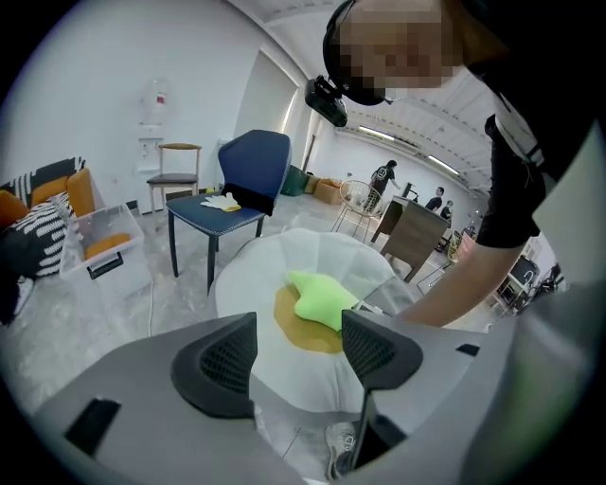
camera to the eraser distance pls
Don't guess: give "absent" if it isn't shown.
absent
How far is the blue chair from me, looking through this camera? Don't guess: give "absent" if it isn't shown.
around 0.69 metres
